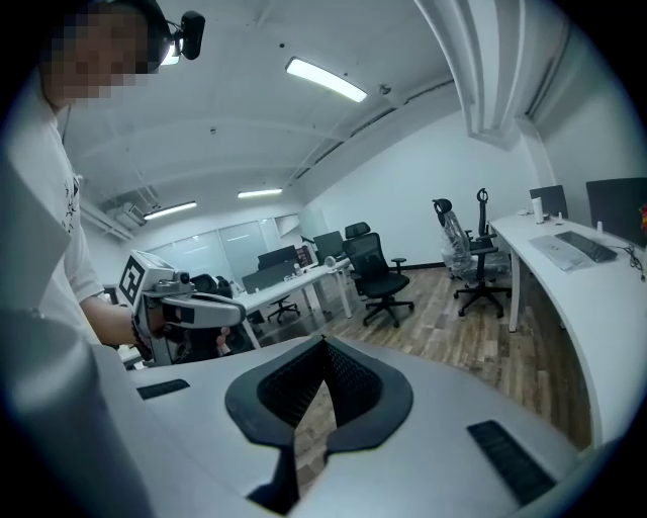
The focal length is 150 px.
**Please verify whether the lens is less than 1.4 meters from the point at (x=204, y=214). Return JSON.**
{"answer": false}

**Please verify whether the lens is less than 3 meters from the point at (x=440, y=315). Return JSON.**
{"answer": true}

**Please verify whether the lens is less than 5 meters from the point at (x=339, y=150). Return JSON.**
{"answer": true}

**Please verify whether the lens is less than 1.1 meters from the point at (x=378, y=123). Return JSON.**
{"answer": false}

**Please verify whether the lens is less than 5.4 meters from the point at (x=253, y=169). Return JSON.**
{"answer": true}

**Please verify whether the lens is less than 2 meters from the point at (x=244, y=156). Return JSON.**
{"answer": false}

